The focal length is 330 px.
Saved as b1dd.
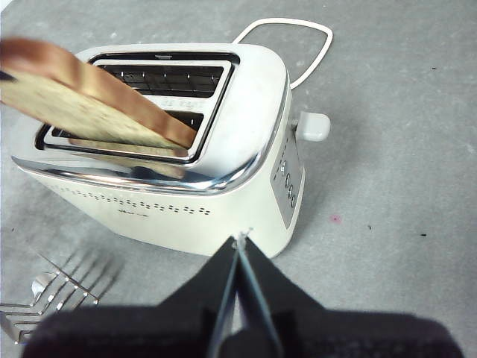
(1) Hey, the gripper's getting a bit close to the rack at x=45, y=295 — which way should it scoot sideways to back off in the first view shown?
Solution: Right
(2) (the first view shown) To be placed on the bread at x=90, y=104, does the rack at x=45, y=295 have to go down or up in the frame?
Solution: Up
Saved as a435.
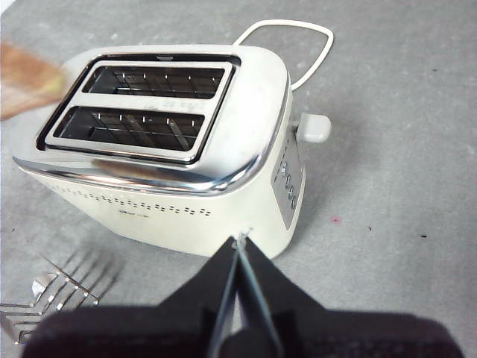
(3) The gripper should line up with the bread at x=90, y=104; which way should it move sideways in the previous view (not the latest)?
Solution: Left
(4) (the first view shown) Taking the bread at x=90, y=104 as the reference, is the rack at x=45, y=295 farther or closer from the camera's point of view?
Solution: Farther
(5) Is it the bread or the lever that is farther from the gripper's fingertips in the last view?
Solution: The lever
